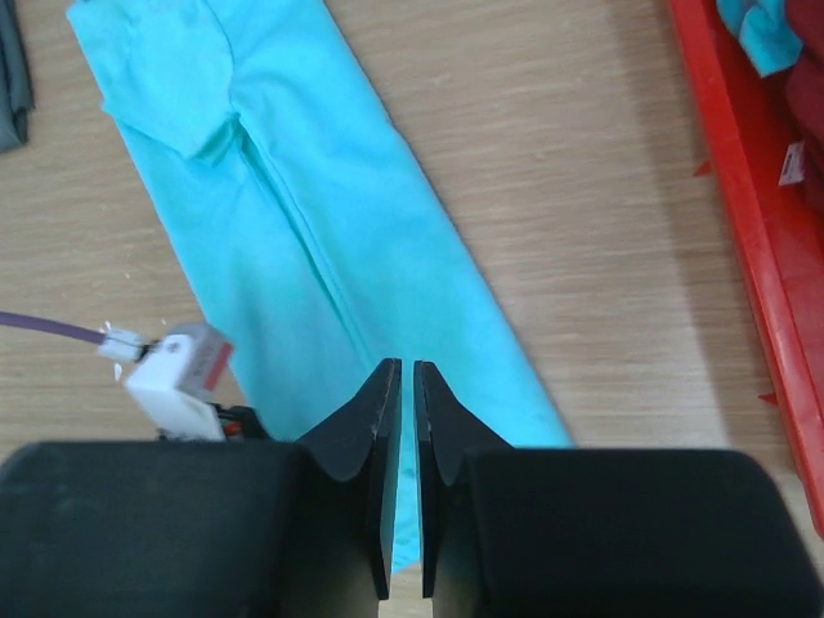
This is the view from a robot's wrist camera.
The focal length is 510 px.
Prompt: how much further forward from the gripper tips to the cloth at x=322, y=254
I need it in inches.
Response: roughly 7.8 in

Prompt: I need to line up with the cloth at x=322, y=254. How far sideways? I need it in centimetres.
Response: left: 6.9 cm

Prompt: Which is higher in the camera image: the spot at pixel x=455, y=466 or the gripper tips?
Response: the gripper tips

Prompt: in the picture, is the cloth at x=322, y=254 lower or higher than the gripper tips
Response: higher

